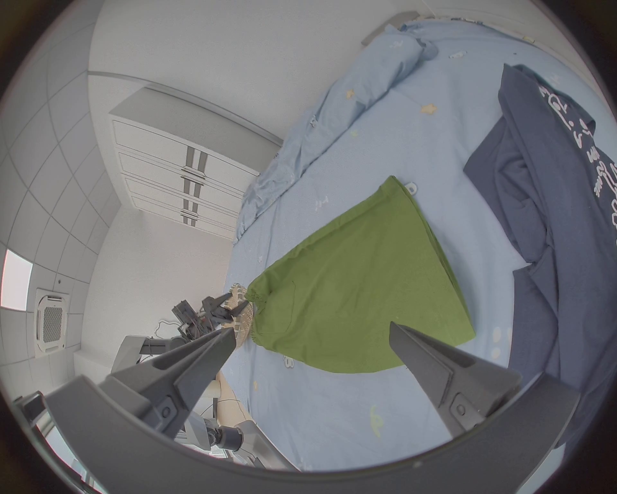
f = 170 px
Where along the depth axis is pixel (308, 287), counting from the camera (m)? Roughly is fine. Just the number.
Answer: 0.34
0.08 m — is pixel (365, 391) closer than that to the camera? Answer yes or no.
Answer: no
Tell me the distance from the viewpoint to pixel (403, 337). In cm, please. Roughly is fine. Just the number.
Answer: 7
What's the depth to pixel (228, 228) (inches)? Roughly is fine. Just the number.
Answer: 89
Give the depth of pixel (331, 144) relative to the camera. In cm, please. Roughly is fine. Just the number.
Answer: 50
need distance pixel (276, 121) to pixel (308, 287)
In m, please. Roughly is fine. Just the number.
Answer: 1.65
